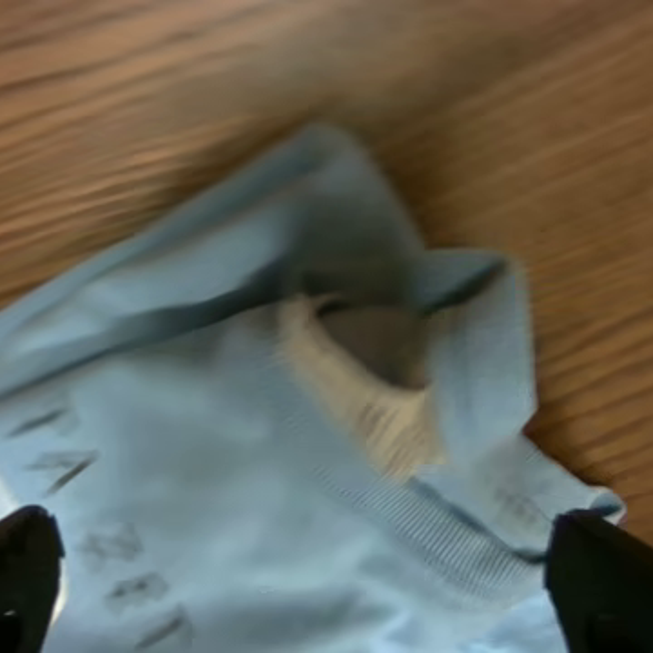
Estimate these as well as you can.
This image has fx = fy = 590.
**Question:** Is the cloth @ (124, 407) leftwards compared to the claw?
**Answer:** yes

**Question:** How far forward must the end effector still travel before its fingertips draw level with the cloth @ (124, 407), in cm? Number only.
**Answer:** 7.4

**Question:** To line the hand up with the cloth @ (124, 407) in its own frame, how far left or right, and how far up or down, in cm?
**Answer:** 5.3 left, then 2.3 down

